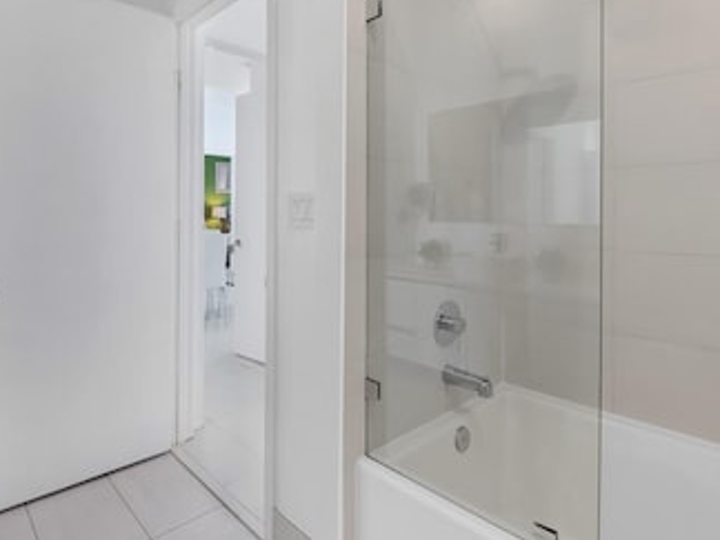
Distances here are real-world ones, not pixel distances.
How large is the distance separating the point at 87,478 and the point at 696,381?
2289 mm

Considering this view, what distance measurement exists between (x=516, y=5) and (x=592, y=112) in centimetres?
38

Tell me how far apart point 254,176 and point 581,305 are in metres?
2.74

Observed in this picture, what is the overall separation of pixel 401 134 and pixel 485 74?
32cm

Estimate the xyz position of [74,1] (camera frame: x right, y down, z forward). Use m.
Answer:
(-1.16, -1.11, 1.75)

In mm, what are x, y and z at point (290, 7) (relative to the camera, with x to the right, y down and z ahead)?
(-226, -879, 1415)

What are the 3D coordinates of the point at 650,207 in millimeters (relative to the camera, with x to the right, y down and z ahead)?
(919, -215, 1429)

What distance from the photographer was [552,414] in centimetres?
149

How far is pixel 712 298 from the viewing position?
135 centimetres

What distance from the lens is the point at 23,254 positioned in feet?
5.91

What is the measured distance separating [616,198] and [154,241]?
1.90 meters

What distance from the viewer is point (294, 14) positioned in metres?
1.40

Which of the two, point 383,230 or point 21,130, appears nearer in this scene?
point 383,230

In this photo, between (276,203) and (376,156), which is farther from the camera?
(276,203)

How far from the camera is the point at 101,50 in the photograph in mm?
1848

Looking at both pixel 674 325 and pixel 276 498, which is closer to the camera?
pixel 674 325

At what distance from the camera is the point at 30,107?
172cm

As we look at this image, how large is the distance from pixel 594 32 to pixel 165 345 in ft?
6.90

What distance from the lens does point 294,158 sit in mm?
1459

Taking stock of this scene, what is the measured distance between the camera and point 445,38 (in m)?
1.31

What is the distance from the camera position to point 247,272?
141 inches
